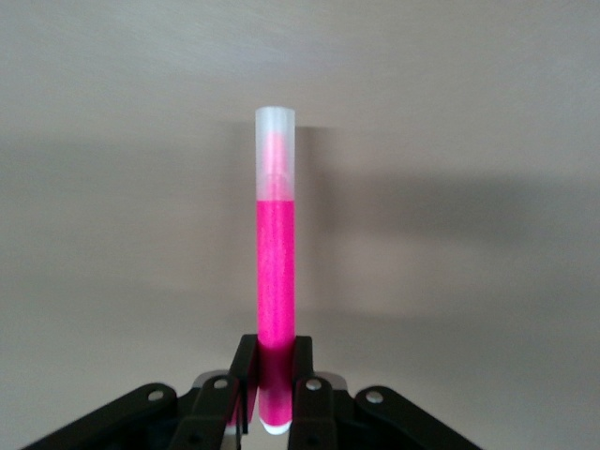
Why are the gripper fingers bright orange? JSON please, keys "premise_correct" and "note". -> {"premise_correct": false, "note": "The gripper fingers are black, not orange."}
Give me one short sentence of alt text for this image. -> A black gripper holds a bright pink capped marker upright against a plain grey background.
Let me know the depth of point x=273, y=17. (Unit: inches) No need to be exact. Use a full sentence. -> By my estimate, point x=273, y=17 is 6 inches from the camera.
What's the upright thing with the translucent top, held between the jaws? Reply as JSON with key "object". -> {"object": "marker or highlighter pen"}
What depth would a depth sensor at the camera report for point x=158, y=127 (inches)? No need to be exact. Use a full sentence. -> Point x=158, y=127 lies at roughly 7 inches from the camera.
